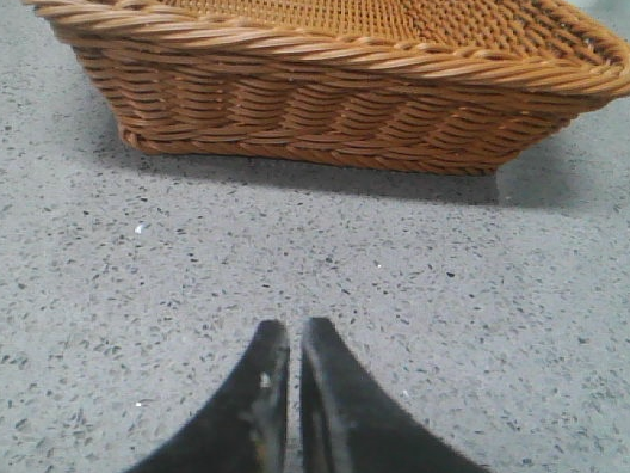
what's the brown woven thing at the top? a wicker basket
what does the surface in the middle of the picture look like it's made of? it looks like speckled grey stone, maybe granite or something similar.
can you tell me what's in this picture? a brown woven basket sits on a speckled grey surface, with the dark, blurry fingers of a gripper poking in at the bottom.
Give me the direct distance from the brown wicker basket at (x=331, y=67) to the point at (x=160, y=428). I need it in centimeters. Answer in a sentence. The real-world distance between the brown wicker basket at (x=331, y=67) and the point at (x=160, y=428) is approximately 12.7cm.
